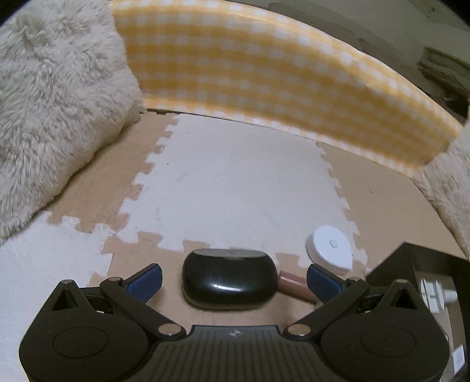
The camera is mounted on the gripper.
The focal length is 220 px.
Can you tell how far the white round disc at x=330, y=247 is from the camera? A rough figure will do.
Its depth is about 21 cm.
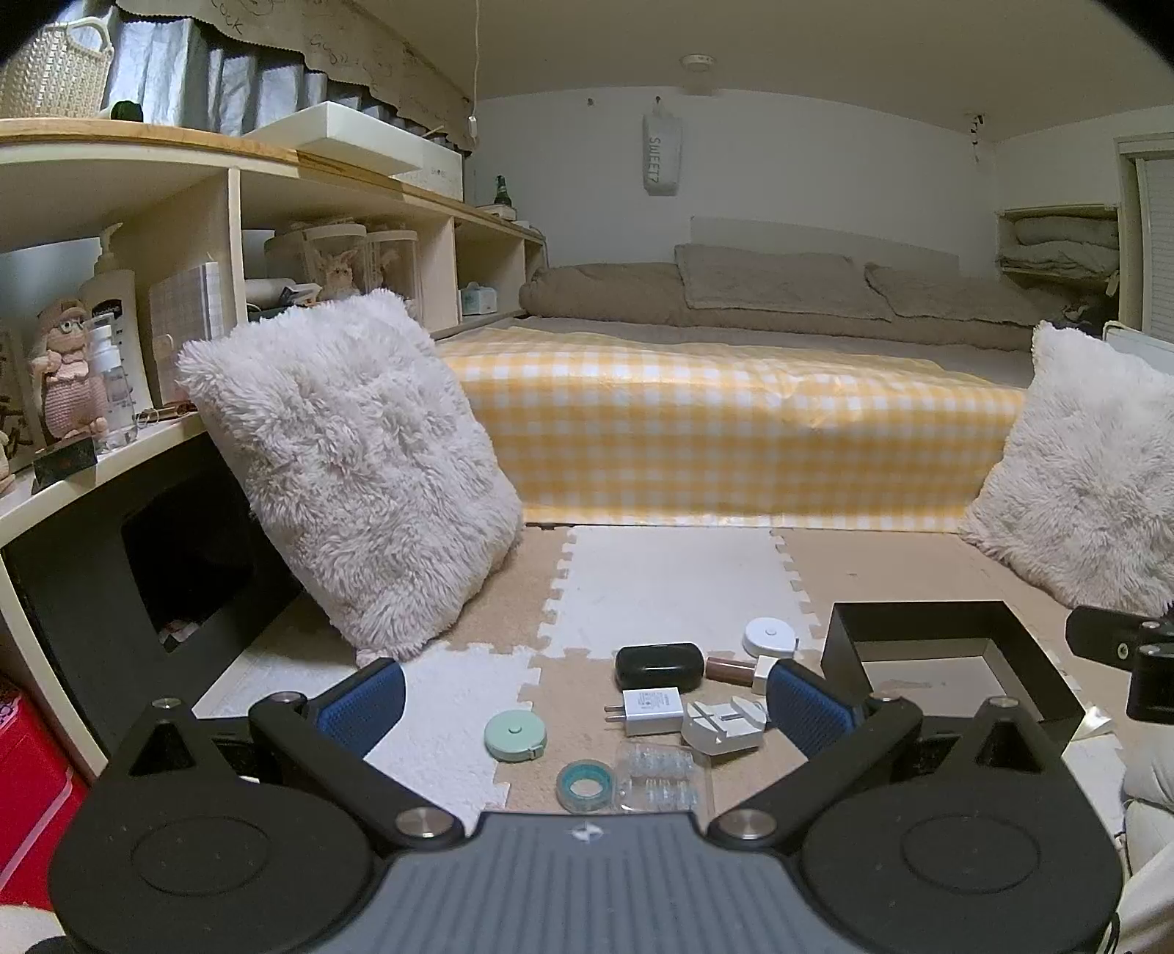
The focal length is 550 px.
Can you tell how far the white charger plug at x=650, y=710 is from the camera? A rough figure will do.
Its depth is about 42 cm.
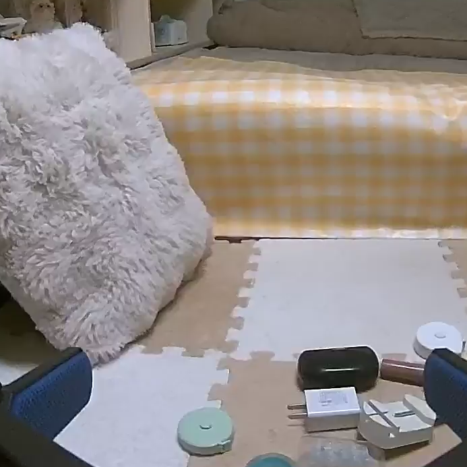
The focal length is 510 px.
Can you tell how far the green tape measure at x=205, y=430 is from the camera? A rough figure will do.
Its depth is about 41 cm.
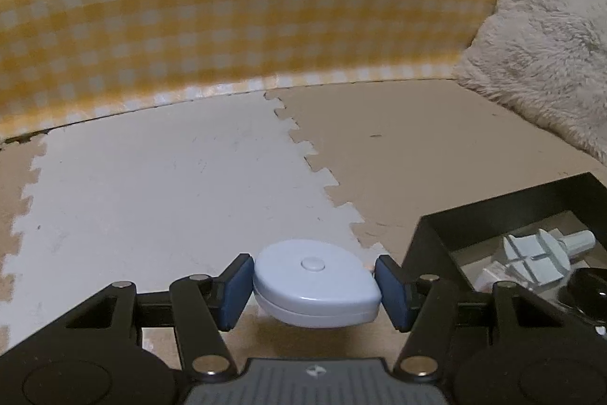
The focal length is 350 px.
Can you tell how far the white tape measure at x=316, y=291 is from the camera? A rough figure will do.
Its depth is about 13 cm.
